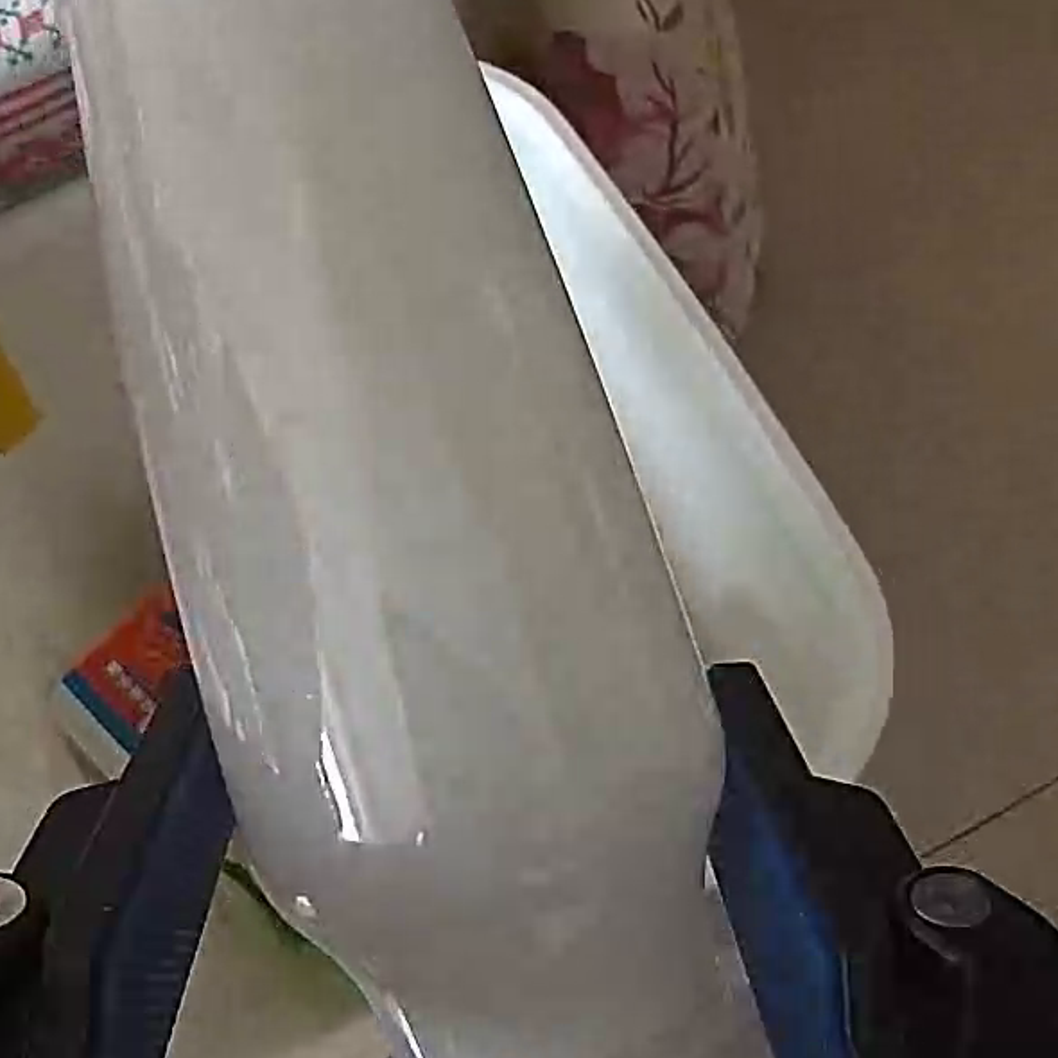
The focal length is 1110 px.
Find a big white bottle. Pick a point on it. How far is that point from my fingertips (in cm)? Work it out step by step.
Where the fingertips would meet: at (478, 713), depth ≈ 12.9 cm
Big white bottle: at (357, 334), depth ≈ 9.6 cm
Forward = object depth − fingertip depth = 9.6 − 12.9 = -3.3 cm
Right of the fingertips ≈ -1.1 cm
Down from the fingertips ≈ -4.3 cm
Total distance = √(forward² + right² + down²) = √((-3.3)² + (-1.1)² + (-4.3)²) = 5.5 cm
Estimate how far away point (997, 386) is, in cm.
54.4
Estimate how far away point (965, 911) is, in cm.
7.1
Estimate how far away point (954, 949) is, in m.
0.07
